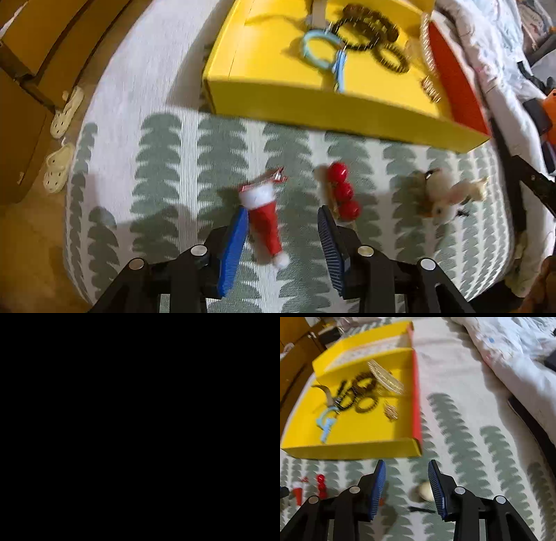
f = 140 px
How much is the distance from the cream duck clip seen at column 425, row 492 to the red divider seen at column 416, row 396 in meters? Roughly 0.14m.
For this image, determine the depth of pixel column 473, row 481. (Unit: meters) Roughly 0.19m.
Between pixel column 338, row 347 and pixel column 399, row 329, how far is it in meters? Roughly 0.27m.
